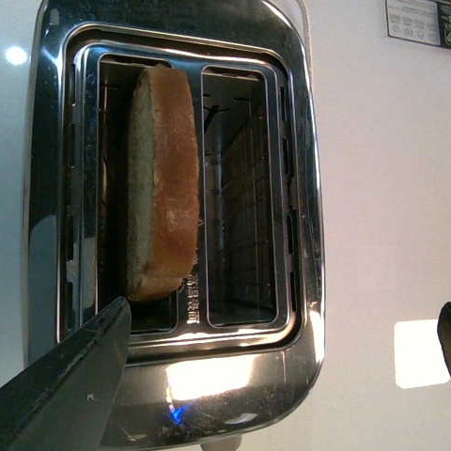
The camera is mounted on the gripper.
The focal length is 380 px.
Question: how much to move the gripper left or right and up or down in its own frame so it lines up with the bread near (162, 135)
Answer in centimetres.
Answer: Go 4.4 cm to the left and 2.8 cm up.

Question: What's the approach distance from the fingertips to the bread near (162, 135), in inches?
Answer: I'd say 2.8 in.

